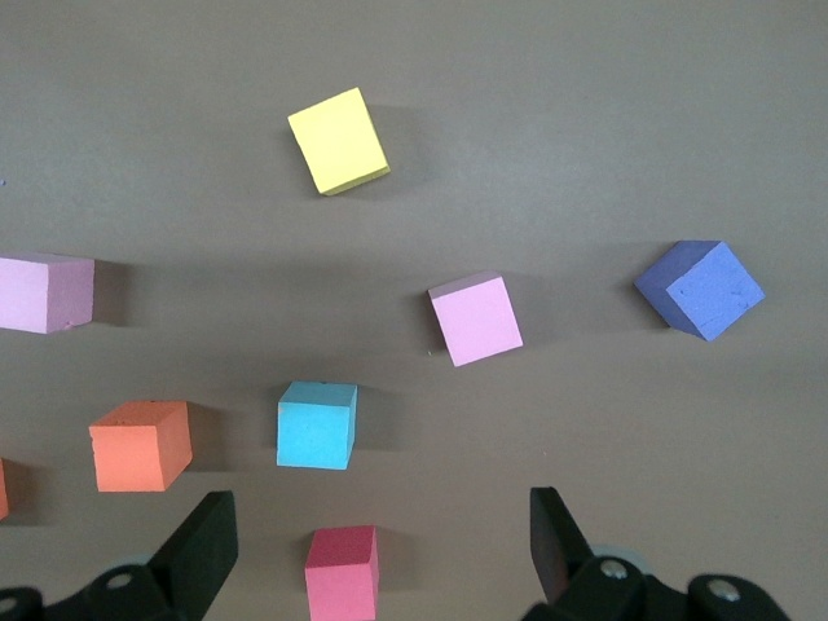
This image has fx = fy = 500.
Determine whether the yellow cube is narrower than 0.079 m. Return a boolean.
True
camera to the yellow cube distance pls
0.383 m
